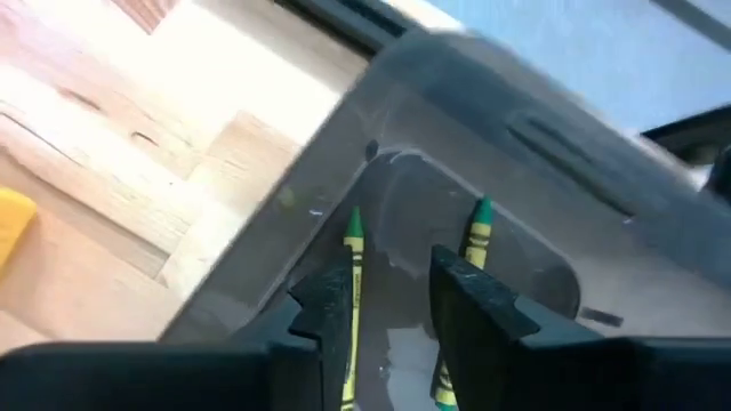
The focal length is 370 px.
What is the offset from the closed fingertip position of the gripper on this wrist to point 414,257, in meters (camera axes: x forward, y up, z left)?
(0.063, -0.007, -0.013)

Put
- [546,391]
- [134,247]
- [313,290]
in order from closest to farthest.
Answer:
[546,391], [313,290], [134,247]

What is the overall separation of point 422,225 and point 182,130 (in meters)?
0.121

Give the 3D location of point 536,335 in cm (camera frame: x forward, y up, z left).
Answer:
(6.0, -2.2, -2.8)

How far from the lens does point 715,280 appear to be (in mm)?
179

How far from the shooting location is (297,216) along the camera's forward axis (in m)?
0.172

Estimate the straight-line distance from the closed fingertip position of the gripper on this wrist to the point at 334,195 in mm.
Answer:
73

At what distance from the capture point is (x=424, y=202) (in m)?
0.176

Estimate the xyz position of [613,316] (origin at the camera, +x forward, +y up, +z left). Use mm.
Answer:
(172, -53, -117)

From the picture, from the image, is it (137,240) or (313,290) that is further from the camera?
(137,240)

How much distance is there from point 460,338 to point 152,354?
0.064m

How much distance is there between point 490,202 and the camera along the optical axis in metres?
0.176

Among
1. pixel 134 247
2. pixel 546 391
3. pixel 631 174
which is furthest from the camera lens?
pixel 134 247

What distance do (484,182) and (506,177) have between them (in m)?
0.011

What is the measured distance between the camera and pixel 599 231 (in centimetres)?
17.9

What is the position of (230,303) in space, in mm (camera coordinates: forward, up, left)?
(166, -45, 59)

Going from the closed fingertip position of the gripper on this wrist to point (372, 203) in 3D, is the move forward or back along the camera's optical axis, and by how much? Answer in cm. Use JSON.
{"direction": "forward", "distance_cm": 6.6}

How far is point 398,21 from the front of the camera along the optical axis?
17.1cm

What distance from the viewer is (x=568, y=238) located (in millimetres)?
177

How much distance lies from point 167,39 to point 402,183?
13.4 cm

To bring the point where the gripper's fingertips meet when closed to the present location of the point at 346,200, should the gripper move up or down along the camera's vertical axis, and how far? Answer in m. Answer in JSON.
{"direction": "up", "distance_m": 0.020}

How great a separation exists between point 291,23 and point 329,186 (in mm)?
85

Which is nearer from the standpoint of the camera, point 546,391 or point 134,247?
point 546,391

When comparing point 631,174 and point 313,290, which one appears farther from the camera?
point 631,174

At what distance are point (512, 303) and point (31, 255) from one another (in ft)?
0.653

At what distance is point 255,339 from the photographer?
5.8cm

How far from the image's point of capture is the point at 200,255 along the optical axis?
0.552 ft
